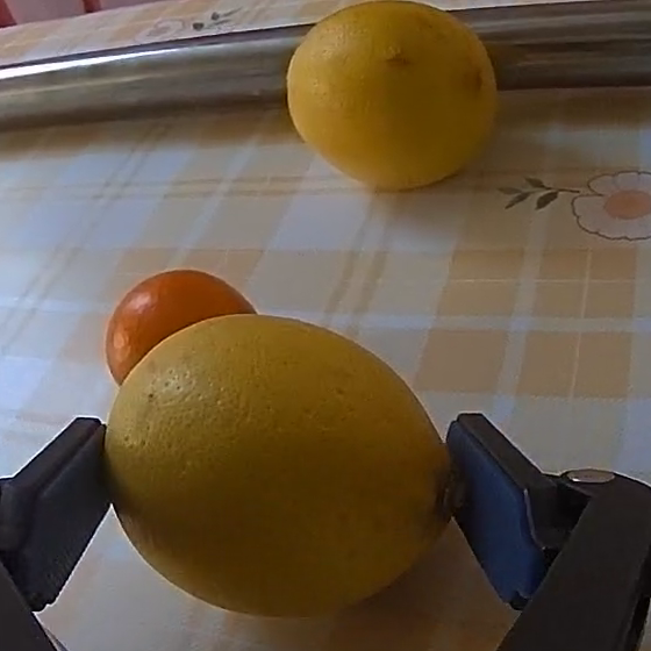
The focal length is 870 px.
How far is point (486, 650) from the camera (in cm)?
14.1
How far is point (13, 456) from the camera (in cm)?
21.6
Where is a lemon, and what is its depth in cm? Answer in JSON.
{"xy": [276, 467], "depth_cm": 11.8}
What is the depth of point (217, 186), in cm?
29.0
